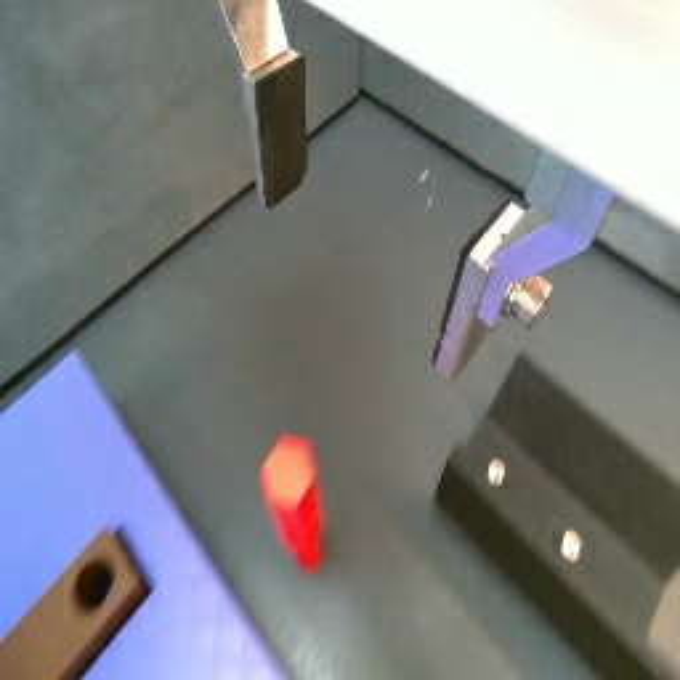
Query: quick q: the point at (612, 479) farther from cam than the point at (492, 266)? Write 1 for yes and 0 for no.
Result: 1
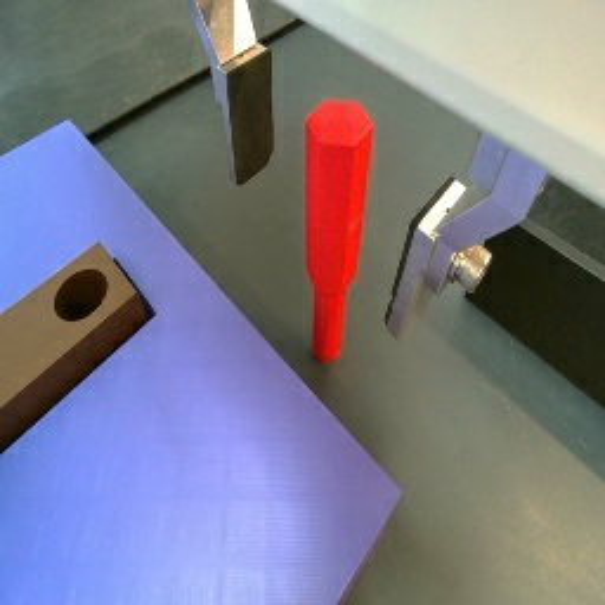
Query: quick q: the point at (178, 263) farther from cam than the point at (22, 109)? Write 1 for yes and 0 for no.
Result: 0
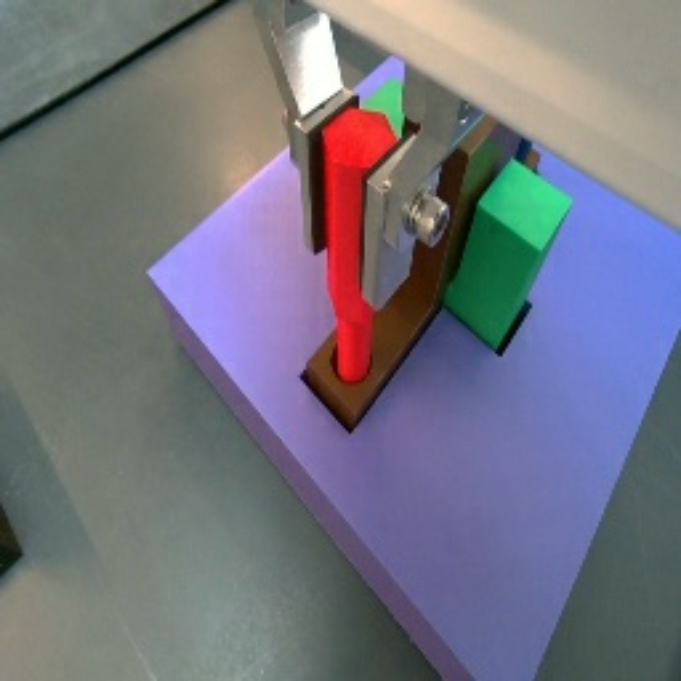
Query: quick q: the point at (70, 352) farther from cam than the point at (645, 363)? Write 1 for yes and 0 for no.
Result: 1
